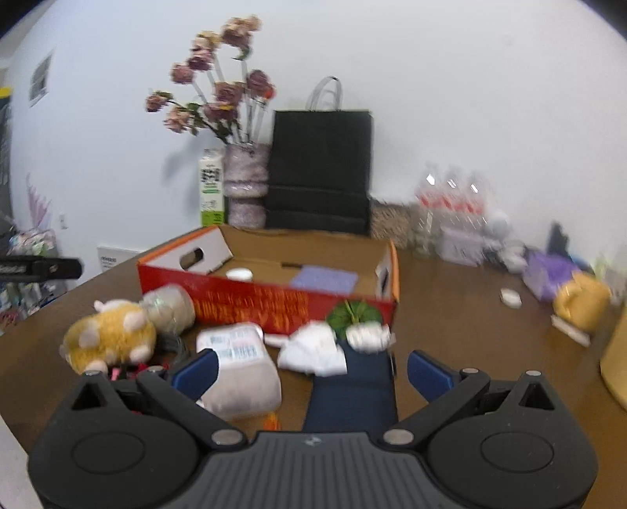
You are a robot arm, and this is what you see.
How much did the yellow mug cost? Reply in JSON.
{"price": null, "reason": "can't tell the price from a photo"}
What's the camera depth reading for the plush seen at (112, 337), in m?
0.223 m
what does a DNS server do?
It translates domain names into IP addresses.
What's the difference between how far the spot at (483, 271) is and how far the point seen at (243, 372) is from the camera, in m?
0.364 m
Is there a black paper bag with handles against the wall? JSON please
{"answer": "yes"}
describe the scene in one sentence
A gripper is facing a cluttered brown table against a white wall, with assorted household items spread across it.
